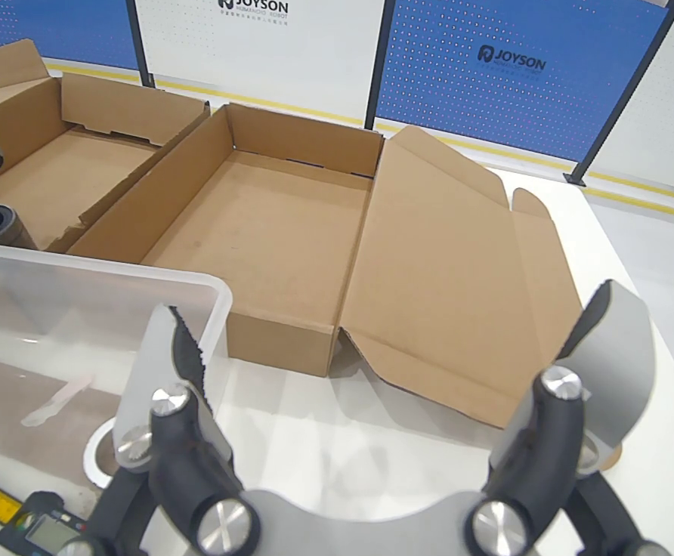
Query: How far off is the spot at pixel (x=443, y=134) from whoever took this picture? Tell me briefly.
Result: The depth of the spot at pixel (x=443, y=134) is 234 centimeters.
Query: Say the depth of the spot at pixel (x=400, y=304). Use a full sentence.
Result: The spot at pixel (x=400, y=304) is at a depth of 29 centimeters.
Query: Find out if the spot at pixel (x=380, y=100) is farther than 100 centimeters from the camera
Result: yes
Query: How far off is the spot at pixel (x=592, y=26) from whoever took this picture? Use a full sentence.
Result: The camera depth at the spot at pixel (x=592, y=26) is 175 centimeters.
